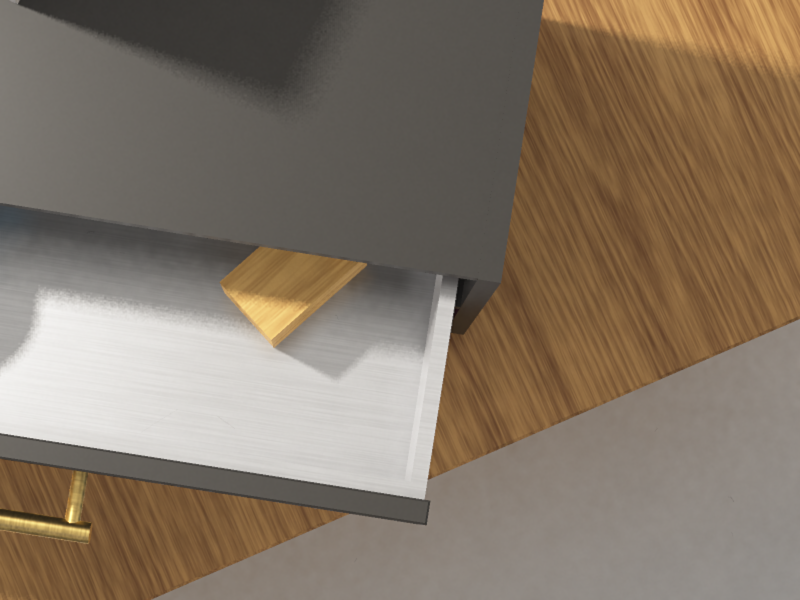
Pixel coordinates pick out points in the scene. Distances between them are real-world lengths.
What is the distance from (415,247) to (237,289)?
0.422ft

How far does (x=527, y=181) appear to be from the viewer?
142.6 centimetres

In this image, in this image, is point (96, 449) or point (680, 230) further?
point (680, 230)

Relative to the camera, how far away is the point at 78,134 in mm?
1100

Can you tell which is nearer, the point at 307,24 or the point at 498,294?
the point at 307,24

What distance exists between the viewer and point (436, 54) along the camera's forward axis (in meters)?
1.109

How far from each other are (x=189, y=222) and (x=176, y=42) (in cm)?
8.7

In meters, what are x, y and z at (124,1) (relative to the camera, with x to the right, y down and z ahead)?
(-0.132, -0.144, 1.107)

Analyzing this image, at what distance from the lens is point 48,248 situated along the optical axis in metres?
1.245

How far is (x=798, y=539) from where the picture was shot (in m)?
2.033

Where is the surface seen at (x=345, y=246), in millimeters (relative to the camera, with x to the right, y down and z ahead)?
(-26, -26, 1099)

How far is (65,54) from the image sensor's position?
110.4cm

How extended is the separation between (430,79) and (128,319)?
0.241 m

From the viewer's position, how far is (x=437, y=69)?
1108mm

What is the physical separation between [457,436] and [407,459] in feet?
0.565

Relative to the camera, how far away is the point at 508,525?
2.027 meters

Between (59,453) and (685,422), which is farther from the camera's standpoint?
(685,422)
